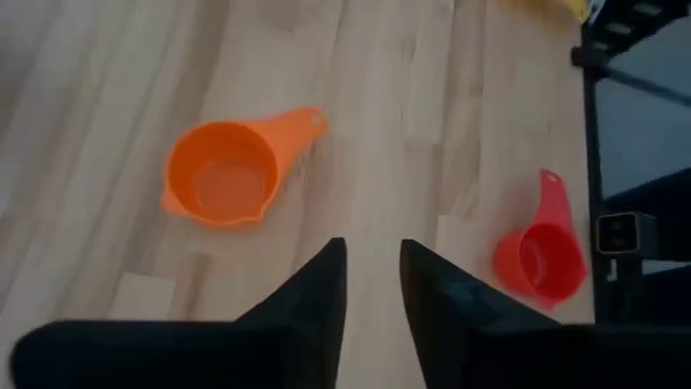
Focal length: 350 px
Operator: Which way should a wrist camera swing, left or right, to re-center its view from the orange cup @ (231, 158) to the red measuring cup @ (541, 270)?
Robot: Right
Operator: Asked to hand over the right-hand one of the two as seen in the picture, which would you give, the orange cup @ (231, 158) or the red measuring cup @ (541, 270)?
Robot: The red measuring cup
